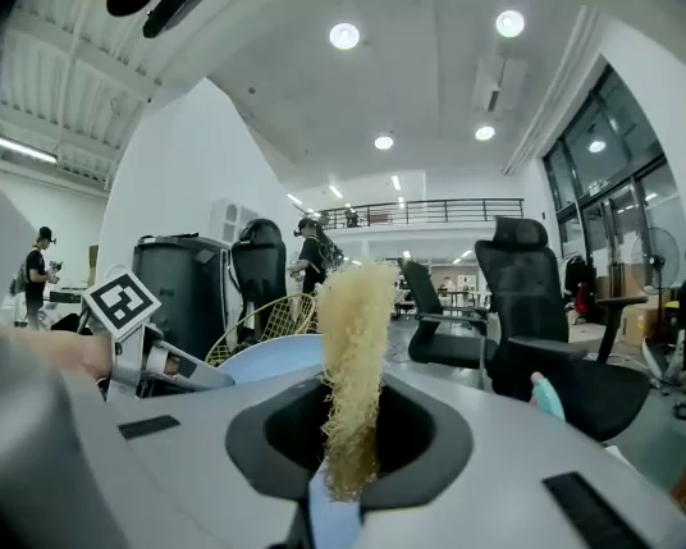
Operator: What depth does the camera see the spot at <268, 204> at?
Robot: 3.39 m.
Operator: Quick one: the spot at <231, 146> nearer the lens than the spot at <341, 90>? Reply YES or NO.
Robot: YES.
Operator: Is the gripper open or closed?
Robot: Open, around an object
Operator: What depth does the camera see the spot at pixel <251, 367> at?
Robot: 0.24 m.
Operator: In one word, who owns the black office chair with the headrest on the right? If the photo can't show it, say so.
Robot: Unknown
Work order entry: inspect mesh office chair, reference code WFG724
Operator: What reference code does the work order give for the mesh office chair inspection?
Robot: The reference code is WFG724.
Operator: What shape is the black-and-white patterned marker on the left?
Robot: The marker is square.
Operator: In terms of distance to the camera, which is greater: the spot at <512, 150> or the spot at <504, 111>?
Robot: The spot at <512, 150>.
